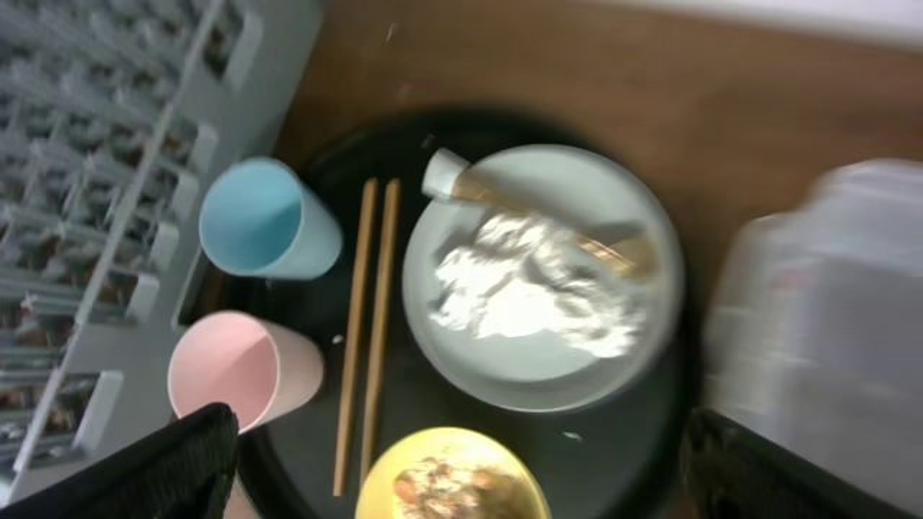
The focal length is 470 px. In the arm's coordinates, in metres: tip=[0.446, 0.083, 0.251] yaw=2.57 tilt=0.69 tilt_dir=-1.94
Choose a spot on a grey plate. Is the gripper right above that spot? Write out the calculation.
Grey plate: at (527, 374)
Spot straight below the gripper: (516, 391)
Gap right in the image ≈ 0.008 m
Gap up in the image ≈ 0.012 m
Image right, in the arm's axes = (cos(yaw), sin(yaw)) = (cos(2.57), sin(2.57)) = (-0.841, 0.541)
Image up, in the arm's axes = (-sin(yaw), cos(yaw)) = (-0.541, -0.841)
Move = gap right × image right + gap up × image up = 0.008 × (-0.841, 0.541) + 0.012 × (-0.541, -0.841) = (-0.013, -0.006) m
Goal = tip + move = (0.446, 0.083) + (-0.013, -0.006) = (0.433, 0.077) m
Distance to move = √((-0.013)² + (-0.006)²) = 0.014 m
Lined up (within 0.02 m)? 0.014 < 0.02, so yes
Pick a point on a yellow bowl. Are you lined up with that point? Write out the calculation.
Yellow bowl: at (427, 441)
Spot straight below the gripper: (516, 391)
Gap right in the image ≈ -0.062 m
Gap up in the image ≈ -0.035 m
Image right, in the arm's axes = (cos(yaw), sin(yaw)) = (cos(2.57), sin(2.57)) = (-0.841, 0.541)
Image up, in the arm's axes = (-sin(yaw), cos(yaw)) = (-0.541, -0.841)
Move = gap right × image right + gap up × image up = -0.062 × (-0.841, 0.541) + (-0.035) × (-0.541, -0.841) = (0.071, -0.004) m
Goal = tip + move = (0.446, 0.083) + (0.071, -0.004) = (0.517, 0.079) m
Distance to move = √(0.071² + (-0.004)²) = 0.071 m
Lined up (within 0.02 m)? 0.071 ≥ 0.02, so no
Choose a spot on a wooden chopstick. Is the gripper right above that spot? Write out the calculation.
Wooden chopstick: at (361, 268)
Spot straight below the gripper: (516, 391)
Gap right in the image ≈ -0.122 m
Gap up in the image ≈ 0.093 m
Image right, in the arm's axes = (cos(yaw), sin(yaw)) = (cos(2.57), sin(2.57)) = (-0.841, 0.541)
Image up, in the arm's axes = (-sin(yaw), cos(yaw)) = (-0.541, -0.841)
Move = gap right × image right + gap up × image up = -0.122 × (-0.841, 0.541) + 0.093 × (-0.541, -0.841) = (0.052, -0.144) m
Goal = tip + move = (0.446, 0.083) + (0.052, -0.144) = (0.498, -0.061) m
Distance to move = √(0.052² + (-0.144)²) = 0.153 m
Lined up (within 0.02 m)? 0.153 ≥ 0.02, so no
